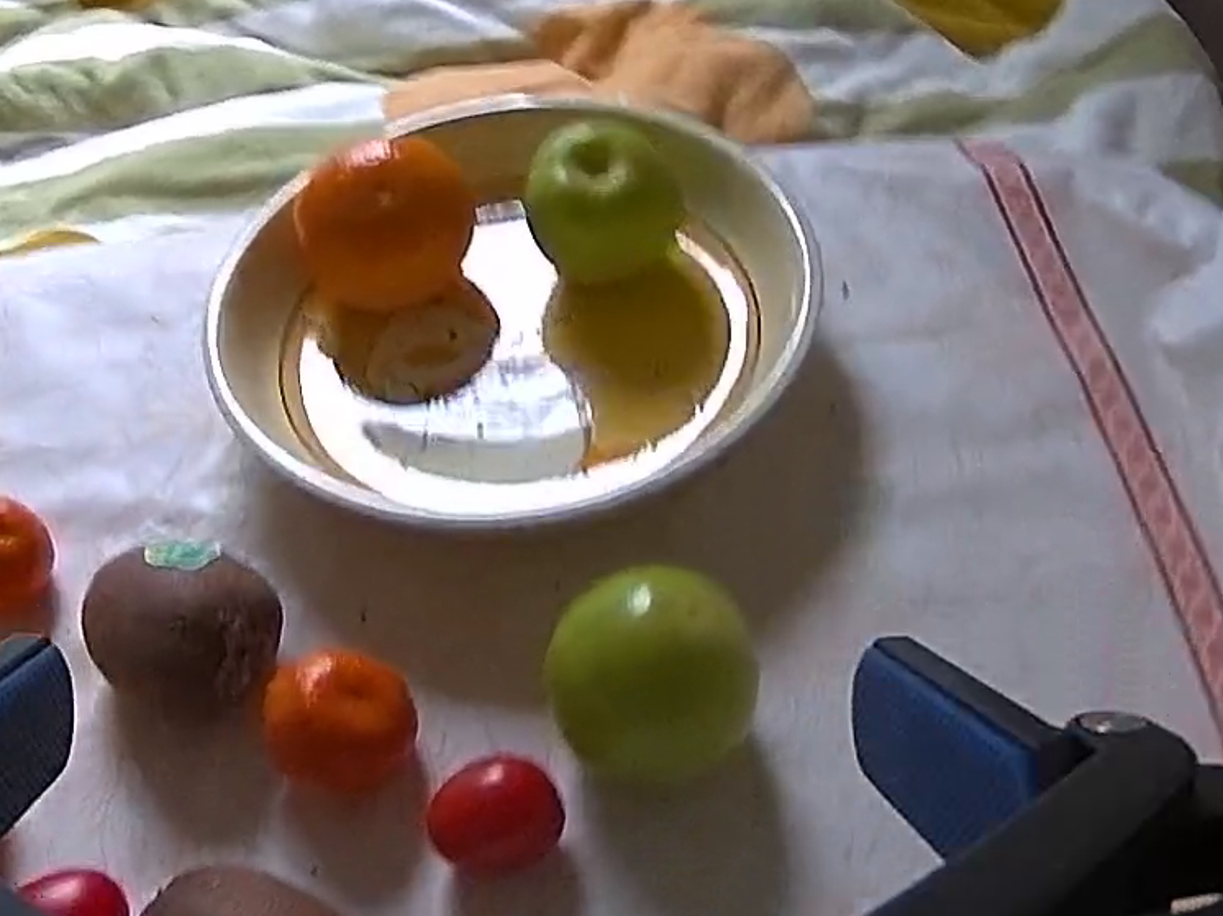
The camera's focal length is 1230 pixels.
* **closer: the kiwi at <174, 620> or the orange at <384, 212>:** The kiwi
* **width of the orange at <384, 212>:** 6 cm
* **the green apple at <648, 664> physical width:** 5 cm
